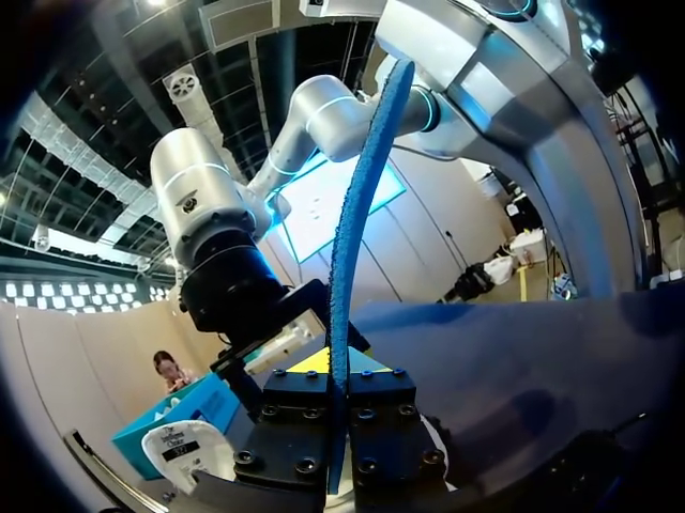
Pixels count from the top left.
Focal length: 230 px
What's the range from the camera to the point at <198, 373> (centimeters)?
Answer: approximately 202.8 cm
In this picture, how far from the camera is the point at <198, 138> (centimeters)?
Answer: approximately 20.8 cm
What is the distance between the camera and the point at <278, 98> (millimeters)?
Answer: approximately 3920 mm
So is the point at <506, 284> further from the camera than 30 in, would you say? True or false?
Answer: true
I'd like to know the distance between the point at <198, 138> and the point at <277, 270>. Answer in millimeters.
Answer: approximately 2067 mm
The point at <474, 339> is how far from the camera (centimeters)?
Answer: approximately 28.9 cm
